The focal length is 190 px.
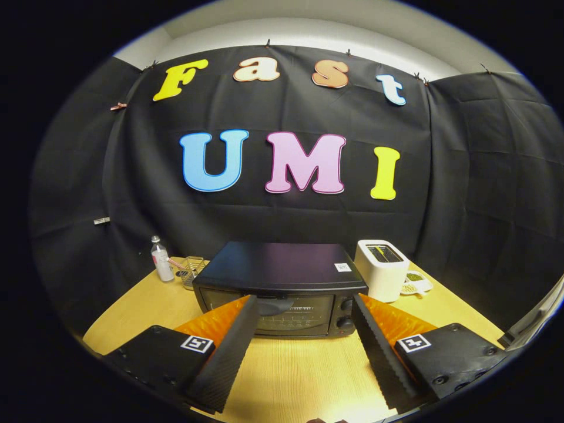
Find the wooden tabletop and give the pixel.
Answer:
(299,376)

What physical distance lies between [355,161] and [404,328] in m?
0.876

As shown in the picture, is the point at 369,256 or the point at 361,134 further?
the point at 361,134

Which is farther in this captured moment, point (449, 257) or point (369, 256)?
point (449, 257)

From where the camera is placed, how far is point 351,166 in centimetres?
82.8

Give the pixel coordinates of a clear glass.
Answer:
[192, 271]

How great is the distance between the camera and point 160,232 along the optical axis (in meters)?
0.788

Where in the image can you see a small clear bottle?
[161, 259]

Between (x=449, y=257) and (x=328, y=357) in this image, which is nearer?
(x=328, y=357)

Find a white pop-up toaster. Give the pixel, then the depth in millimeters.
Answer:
(382,269), 421 millimeters

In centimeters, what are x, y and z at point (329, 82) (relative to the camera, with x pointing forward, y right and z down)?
(75.2, 21.5, -76.8)

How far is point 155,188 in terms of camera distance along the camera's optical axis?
2.453 feet

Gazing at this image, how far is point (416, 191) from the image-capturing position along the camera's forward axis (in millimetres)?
872

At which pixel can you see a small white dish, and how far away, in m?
[416,285], 0.465 m

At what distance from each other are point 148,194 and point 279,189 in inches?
24.53

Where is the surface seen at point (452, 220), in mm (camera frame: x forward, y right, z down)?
(770, 956, 47)

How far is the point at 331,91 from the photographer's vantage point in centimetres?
76.4

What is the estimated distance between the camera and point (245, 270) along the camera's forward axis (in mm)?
340

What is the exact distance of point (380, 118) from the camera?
2.620 ft

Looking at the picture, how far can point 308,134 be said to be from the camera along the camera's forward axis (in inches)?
31.30

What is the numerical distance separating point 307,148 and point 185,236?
711 mm

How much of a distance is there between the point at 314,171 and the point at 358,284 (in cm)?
64.3

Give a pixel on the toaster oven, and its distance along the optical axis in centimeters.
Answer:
[281,288], 28.2 centimeters
